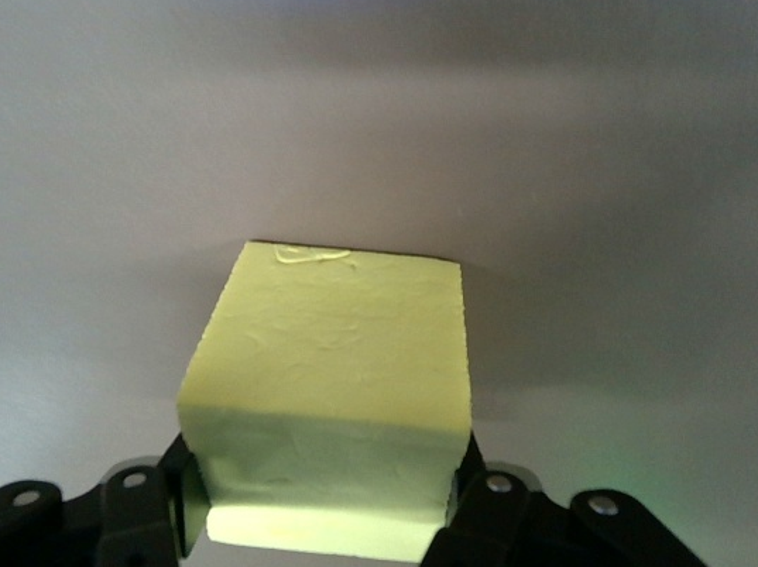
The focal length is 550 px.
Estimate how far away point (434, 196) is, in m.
0.15
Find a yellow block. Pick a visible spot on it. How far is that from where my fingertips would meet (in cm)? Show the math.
Where the fingertips would meet: pixel (331, 445), depth ≈ 16.4 cm
Yellow block: pixel (325, 401), depth ≈ 11.4 cm
Forward = object depth - fingertip depth = 11.4 - 16.4 = -5.0 cm
Right of the fingertips ≈ 0.2 cm
Down from the fingertips ≈ -2.8 cm
Distance = sqrt(forward^2 + right^2 + down^2) = sqrt((-5.0)^2 + 0.2^2 + (-2.8)^2) = 5.7 cm
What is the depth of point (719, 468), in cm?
19.7
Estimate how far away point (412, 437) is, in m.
0.11
